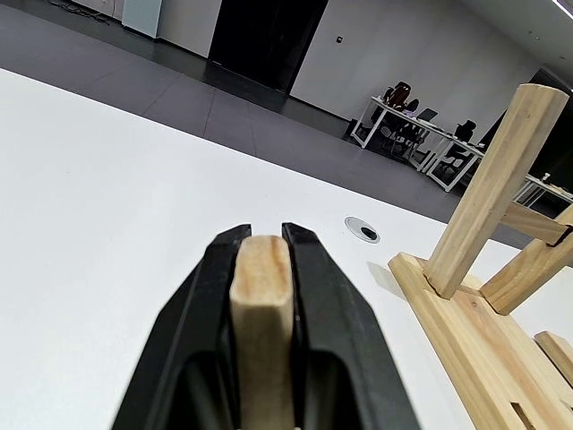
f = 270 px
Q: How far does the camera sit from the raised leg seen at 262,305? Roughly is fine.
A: I'd say 59 mm.
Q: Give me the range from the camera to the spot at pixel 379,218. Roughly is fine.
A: Close to 501 mm.
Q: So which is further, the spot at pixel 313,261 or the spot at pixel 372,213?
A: The spot at pixel 372,213 is the more distant one.
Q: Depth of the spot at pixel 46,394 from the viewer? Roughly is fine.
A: The spot at pixel 46,394 sits about 128 mm away.
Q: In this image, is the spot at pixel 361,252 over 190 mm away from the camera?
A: yes
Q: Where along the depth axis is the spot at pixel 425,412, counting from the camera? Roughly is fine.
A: Depth: 207 mm.
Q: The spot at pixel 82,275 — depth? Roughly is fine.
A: 185 mm or so.
